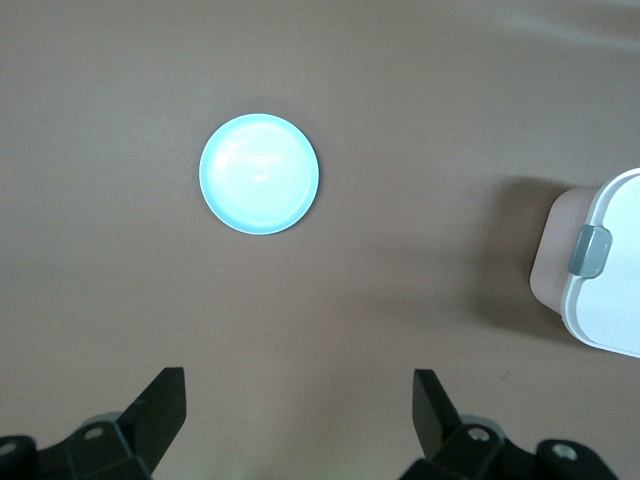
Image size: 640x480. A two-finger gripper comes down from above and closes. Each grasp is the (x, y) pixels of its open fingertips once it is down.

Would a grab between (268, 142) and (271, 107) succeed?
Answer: Yes

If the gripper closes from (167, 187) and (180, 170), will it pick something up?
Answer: No

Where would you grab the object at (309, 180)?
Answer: [[268, 139], [274, 110]]

